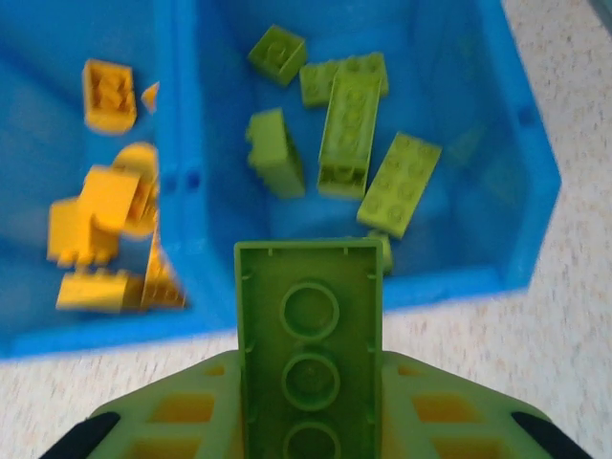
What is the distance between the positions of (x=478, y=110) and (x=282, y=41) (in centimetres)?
16.4

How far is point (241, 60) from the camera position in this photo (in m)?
0.266

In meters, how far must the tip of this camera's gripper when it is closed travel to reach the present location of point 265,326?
0.021

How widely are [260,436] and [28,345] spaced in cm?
21.0

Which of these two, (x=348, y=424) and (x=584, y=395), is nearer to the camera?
(x=348, y=424)

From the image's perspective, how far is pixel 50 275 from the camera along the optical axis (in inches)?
10.10

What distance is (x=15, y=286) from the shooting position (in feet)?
0.759

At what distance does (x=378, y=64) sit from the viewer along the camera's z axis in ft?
0.896

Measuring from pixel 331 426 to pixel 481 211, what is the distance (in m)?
0.158

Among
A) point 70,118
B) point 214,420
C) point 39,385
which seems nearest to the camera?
point 214,420

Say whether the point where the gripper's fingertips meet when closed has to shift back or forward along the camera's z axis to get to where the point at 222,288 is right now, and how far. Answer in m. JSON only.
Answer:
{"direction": "forward", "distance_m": 0.084}

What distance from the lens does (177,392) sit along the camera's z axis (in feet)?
0.231

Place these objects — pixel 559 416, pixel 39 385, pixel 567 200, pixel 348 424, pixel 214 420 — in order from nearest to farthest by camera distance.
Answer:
pixel 214 420 → pixel 348 424 → pixel 559 416 → pixel 567 200 → pixel 39 385

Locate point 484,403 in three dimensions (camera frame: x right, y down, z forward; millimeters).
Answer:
(31, 30, 65)

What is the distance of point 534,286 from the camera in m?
0.237

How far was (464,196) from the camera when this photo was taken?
22.5 centimetres

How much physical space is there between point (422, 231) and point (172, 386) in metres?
0.208

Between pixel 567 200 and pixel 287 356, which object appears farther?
pixel 567 200

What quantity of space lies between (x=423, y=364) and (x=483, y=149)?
14.2cm

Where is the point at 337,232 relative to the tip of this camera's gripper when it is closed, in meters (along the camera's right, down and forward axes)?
(0.019, -0.035, 0.166)

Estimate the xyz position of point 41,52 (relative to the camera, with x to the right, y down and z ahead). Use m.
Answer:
(-0.197, -0.134, 0.274)

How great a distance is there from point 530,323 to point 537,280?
0.028m

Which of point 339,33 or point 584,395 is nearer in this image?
point 584,395

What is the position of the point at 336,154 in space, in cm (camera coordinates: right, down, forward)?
(1.8, -5.1, 24.1)

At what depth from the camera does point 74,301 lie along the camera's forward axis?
244 mm

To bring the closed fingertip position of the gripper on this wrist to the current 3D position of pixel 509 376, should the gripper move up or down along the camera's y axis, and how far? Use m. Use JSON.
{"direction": "down", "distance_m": 0.053}

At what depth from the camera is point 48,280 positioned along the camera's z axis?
0.834 feet
